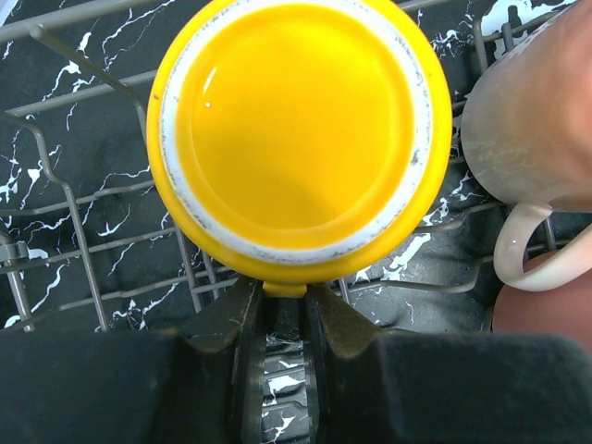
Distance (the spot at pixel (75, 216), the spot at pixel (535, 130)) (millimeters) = 227
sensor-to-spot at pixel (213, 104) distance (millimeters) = 106
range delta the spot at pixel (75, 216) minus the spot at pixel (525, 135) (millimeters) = 66
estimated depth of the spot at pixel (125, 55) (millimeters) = 215
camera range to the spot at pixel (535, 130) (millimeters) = 133
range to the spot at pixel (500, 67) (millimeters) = 163
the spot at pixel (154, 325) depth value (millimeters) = 221
